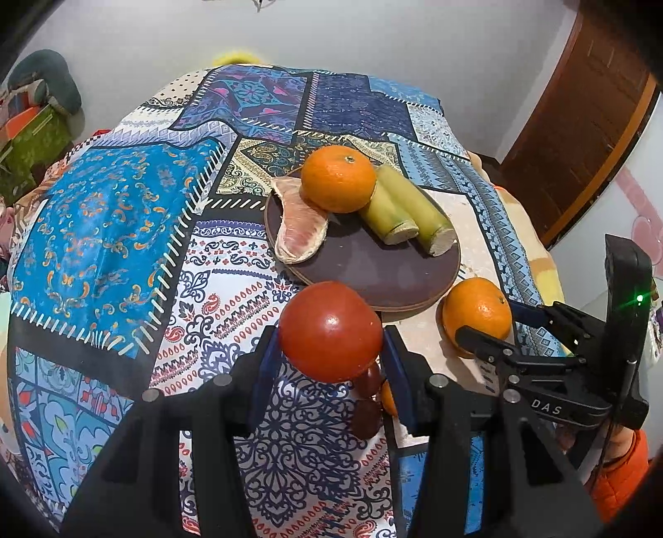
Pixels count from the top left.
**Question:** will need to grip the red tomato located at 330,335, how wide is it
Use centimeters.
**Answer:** 4.7 centimeters

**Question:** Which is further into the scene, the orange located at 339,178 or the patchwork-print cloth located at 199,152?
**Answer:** the patchwork-print cloth

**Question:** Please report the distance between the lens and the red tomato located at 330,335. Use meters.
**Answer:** 0.103 meters

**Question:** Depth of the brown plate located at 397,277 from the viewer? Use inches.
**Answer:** 8.6 inches

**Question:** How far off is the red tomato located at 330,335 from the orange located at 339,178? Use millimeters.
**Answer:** 126 millimeters

